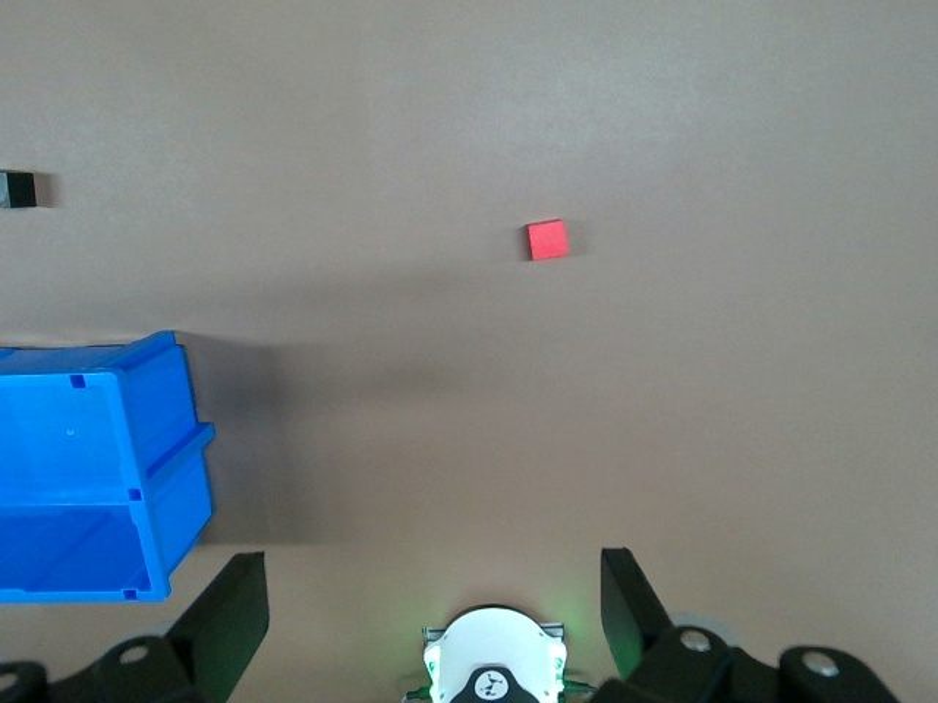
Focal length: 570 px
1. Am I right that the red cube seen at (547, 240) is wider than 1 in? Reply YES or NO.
YES
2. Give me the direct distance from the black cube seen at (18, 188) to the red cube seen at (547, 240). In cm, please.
Roughly 54.7 cm
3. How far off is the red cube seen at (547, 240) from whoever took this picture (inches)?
Roughly 22.3 in
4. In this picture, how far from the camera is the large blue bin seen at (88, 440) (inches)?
Roughly 26.9 in
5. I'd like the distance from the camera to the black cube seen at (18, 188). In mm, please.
Roughly 580 mm
